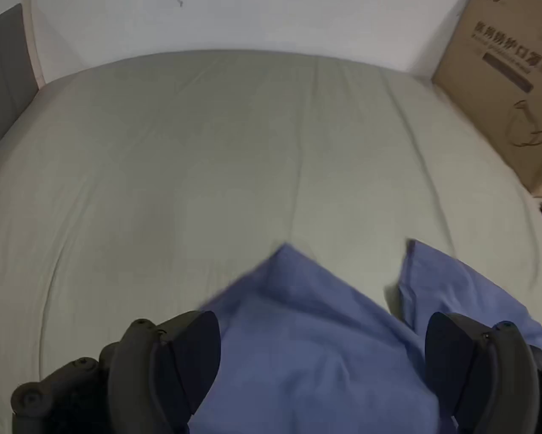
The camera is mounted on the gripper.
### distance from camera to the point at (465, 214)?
0.298 m

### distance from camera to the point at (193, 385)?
0.074 m

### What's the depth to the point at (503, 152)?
0.432 m

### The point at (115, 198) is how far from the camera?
0.285 m

